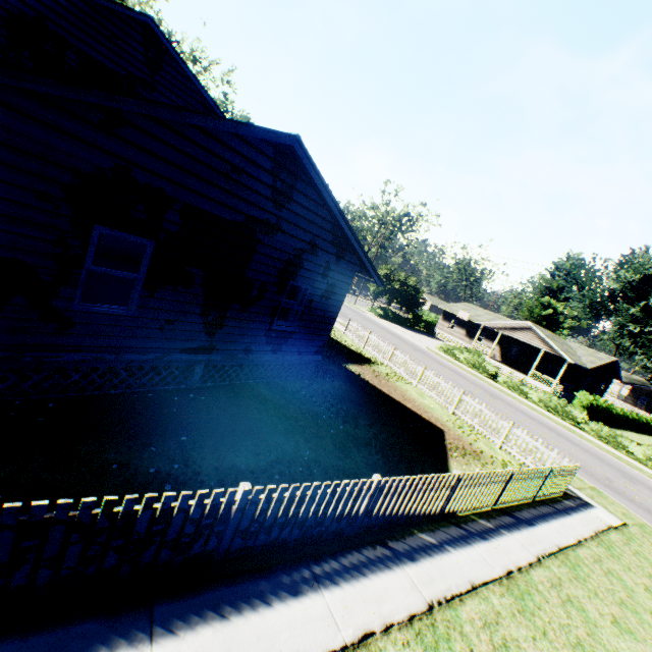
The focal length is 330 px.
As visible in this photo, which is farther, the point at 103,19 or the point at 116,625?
the point at 103,19

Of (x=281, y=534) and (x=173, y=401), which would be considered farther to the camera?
(x=173, y=401)

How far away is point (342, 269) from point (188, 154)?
616 cm

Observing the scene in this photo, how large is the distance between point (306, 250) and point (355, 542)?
7.28 m

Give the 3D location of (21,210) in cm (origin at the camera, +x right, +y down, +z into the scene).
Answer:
(-457, -174, 489)

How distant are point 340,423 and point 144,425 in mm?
5552

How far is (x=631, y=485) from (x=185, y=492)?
21645 millimetres

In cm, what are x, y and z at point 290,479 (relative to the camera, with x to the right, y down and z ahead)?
(-74, 321, 682)

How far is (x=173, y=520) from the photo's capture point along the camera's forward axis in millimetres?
3936

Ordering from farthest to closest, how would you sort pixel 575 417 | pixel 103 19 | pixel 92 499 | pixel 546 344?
pixel 546 344 > pixel 575 417 > pixel 103 19 > pixel 92 499

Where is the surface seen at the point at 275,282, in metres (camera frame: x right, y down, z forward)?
(-1.43, -1.23, 9.27)

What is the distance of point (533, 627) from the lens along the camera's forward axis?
5.55 meters

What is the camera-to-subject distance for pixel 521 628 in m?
5.43

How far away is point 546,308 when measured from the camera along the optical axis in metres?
52.2

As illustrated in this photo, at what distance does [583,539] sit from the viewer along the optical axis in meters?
9.05

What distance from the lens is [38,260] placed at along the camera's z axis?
5273mm

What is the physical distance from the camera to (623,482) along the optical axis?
16.2 meters

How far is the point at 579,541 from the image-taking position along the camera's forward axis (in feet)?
29.1

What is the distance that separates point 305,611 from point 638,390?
8690 centimetres

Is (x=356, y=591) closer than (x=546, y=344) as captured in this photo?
Yes

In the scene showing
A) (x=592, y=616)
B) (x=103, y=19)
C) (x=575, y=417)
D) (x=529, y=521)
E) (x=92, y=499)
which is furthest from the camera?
(x=575, y=417)

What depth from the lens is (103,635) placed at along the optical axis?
11.0ft

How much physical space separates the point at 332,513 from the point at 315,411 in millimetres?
4863
